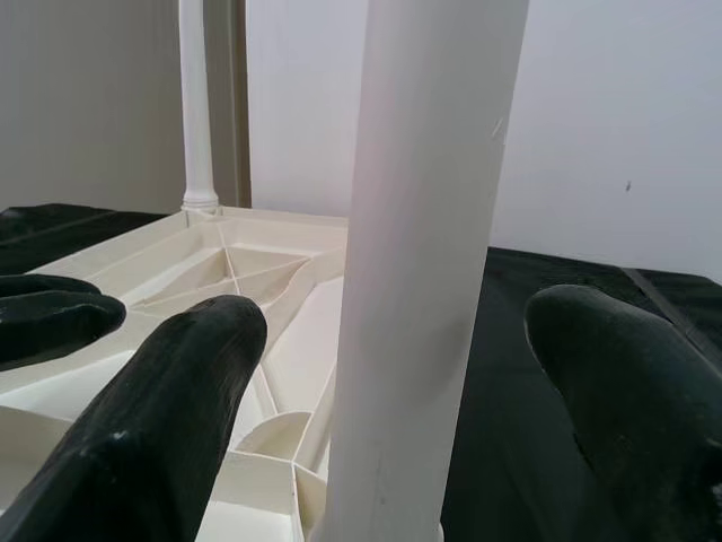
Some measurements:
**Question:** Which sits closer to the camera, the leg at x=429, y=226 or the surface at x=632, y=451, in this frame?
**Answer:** The leg at x=429, y=226 and the surface at x=632, y=451 differ in depth, and the closer of them is the surface at x=632, y=451.

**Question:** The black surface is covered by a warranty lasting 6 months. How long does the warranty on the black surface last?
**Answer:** The warranty on the black surface lasts 6 months.

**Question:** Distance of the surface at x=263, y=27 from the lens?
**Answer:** In this image, the depth of the surface at x=263, y=27 is roughly 0.619 meters.

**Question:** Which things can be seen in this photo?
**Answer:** Black gripper fingers, two white upright posts, a ribbed white plastic piece, a black surface and pale walls are in view.

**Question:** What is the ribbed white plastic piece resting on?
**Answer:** A black surface

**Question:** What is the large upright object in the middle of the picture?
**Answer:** A white post or leg

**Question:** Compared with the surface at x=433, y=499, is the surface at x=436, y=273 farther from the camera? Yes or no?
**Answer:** No

